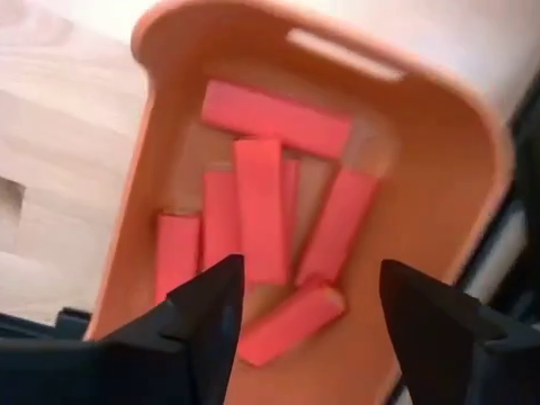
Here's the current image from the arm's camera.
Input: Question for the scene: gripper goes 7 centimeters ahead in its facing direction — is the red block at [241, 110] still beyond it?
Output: Yes.
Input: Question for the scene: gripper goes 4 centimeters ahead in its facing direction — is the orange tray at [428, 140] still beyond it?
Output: Yes.
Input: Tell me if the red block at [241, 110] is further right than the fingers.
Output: No.
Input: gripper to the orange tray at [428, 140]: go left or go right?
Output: right
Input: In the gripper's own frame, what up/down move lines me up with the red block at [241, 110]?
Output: Up 3.5 centimeters.
